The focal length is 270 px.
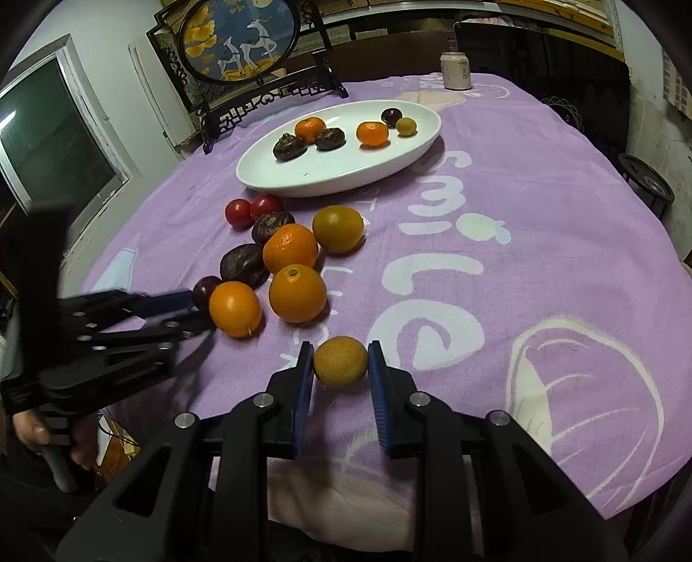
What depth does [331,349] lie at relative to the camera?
0.359ft

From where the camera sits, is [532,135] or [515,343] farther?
[532,135]

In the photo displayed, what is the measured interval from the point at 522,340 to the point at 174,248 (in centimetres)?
35.0

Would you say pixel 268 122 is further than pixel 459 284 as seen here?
Yes

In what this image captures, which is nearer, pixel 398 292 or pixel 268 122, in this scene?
pixel 398 292

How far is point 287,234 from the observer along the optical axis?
17.8 centimetres

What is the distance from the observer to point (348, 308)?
0.552 ft

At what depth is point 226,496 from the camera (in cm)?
3.9

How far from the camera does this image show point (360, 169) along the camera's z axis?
20.4cm

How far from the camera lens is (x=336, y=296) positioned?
0.581 ft

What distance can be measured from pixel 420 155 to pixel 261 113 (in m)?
0.577

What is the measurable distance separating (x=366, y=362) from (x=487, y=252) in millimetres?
116

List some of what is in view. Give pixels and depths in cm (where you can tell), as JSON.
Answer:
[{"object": "small tan fruit", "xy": [341, 360], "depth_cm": 10.6}, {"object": "white plate", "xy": [329, 173]}, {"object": "purple cloth", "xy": [541, 216], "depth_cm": 16.5}]

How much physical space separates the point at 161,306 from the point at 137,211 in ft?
1.534

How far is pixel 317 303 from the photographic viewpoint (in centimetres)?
15.5

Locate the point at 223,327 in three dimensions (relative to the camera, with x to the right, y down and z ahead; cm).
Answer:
(-7.8, 3.0, 16.0)

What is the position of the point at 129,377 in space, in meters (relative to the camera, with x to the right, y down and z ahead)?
(-0.103, 0.046, 0.092)

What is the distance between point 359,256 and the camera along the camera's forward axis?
0.636 ft
